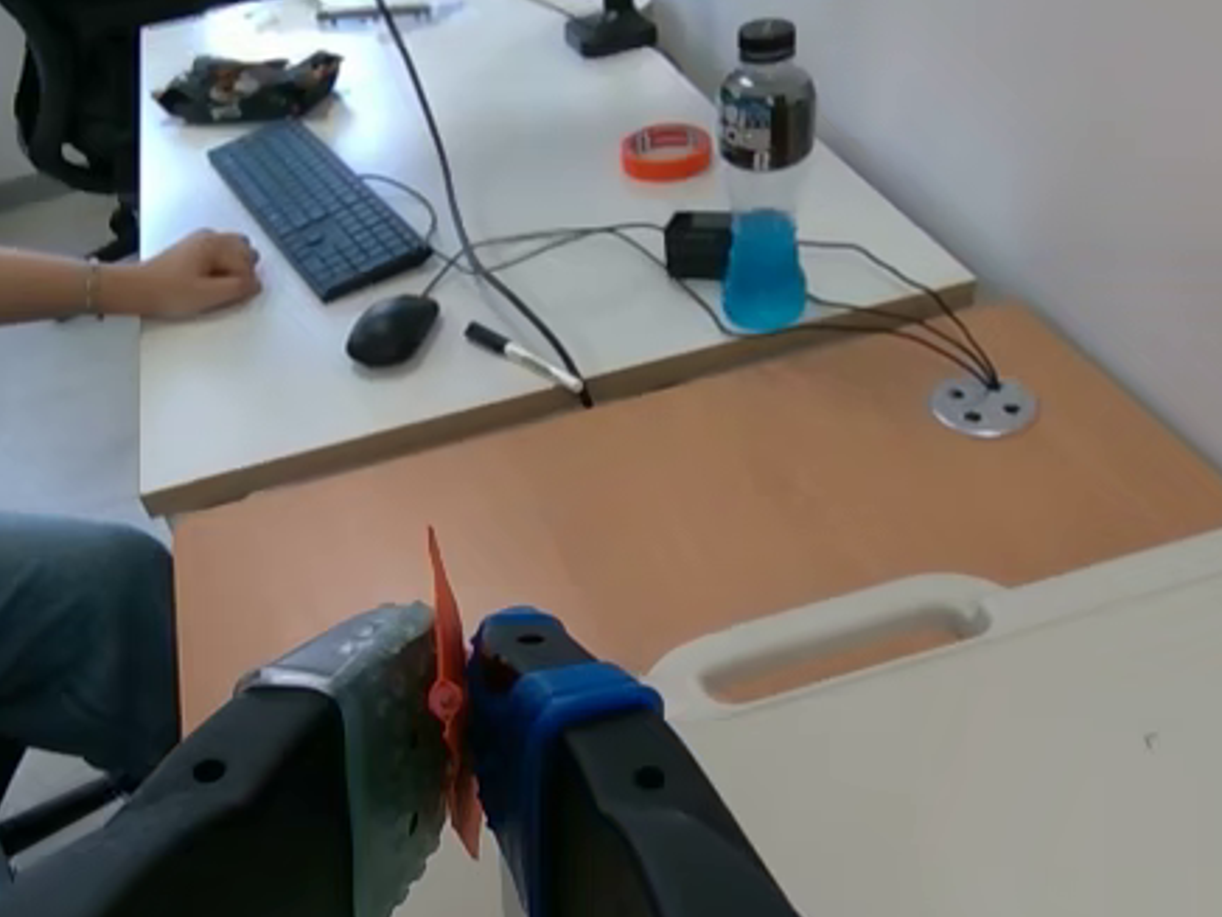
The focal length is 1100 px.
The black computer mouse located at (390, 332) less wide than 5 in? Yes.
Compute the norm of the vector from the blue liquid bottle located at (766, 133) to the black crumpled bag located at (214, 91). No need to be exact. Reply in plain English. The distance from the blue liquid bottle located at (766, 133) to the black crumpled bag located at (214, 91) is 33 in.
